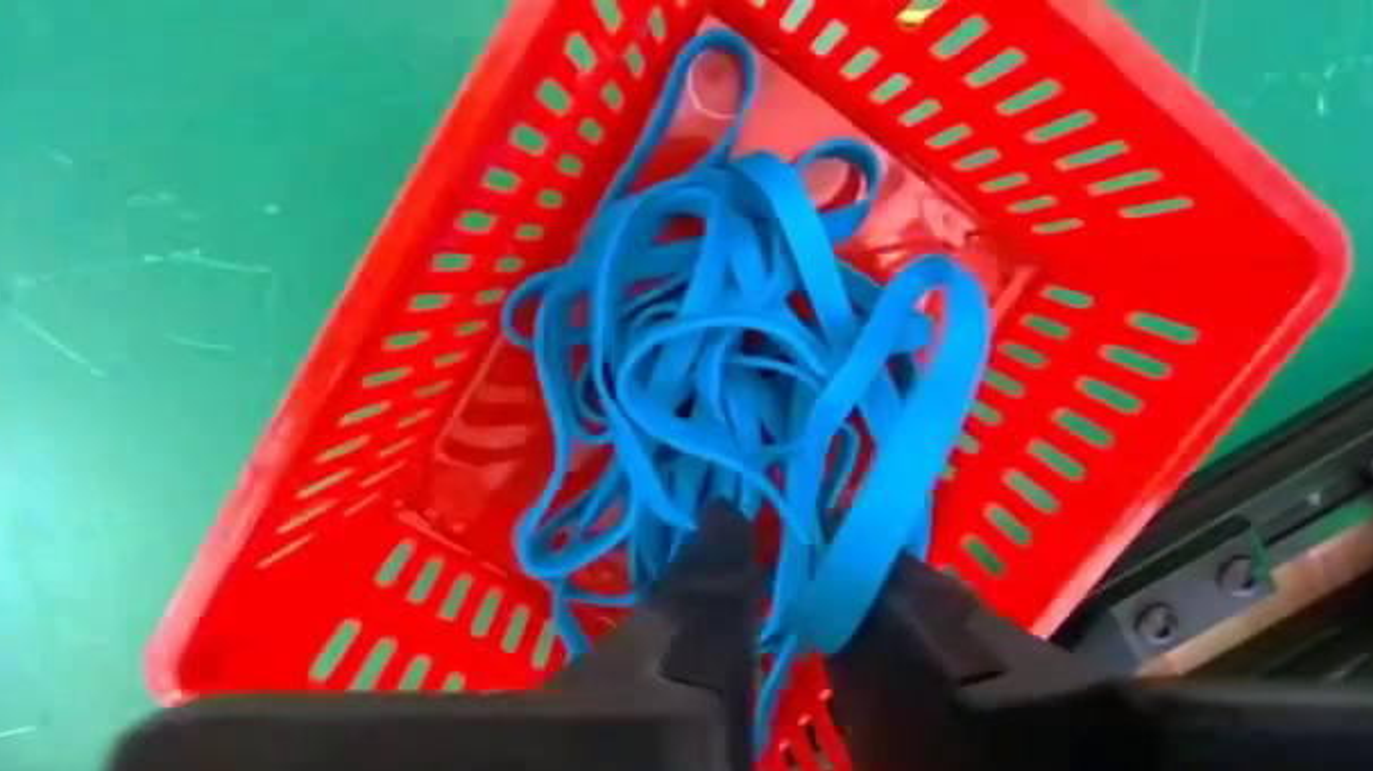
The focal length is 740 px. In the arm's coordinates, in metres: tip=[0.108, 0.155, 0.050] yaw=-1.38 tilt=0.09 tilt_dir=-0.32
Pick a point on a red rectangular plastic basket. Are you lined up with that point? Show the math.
Red rectangular plastic basket: at (476, 250)
Spot straight below the gripper: (771, 478)
Error right in the image ≈ -0.047 m
Error up in the image ≈ 0.040 m
Image right, in the arm's axes = (cos(yaw), sin(yaw)) = (cos(-1.38), sin(-1.38)) = (0.190, -0.982)
Image up, in the arm's axes = (-sin(yaw), cos(yaw)) = (0.982, 0.190)
Move = error right × image right + error up × image up = -0.047 × (0.190, -0.982) + 0.040 × (0.982, 0.190) = (0.030, 0.054) m
Goal = tip + move = (0.108, 0.155) + (0.030, 0.054) = (0.138, 0.209) m
Distance to move = √(0.030² + 0.054²) = 0.062 m
Lined up (within 0.02 m)? 0.062 ≥ 0.02, so no
